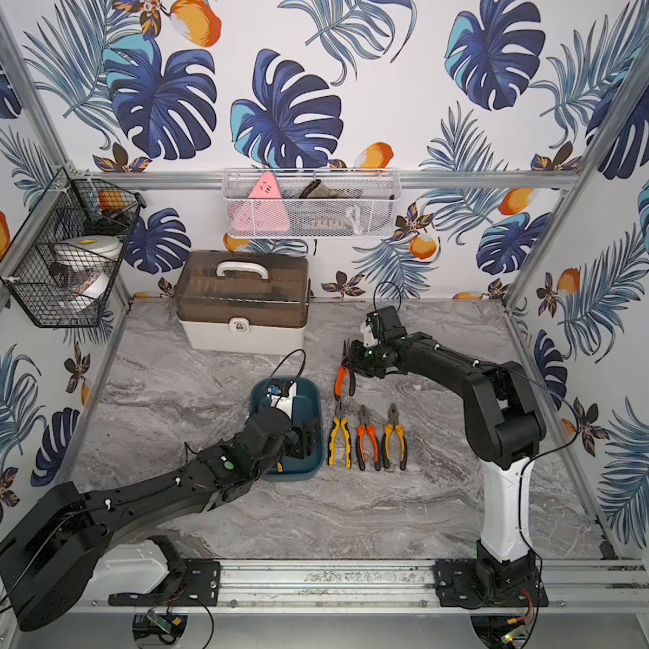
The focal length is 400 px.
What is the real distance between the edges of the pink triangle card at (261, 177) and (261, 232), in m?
0.121
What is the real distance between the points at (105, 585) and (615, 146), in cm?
124.3
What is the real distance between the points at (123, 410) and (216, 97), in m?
0.740
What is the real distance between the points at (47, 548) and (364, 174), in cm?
90.3
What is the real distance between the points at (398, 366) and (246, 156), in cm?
58.3
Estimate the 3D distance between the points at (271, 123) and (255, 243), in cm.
32.4
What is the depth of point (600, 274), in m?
0.900
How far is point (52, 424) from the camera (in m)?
0.922
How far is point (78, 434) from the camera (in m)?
1.006
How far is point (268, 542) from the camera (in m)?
0.811
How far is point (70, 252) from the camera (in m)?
0.801
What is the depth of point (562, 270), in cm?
103.0
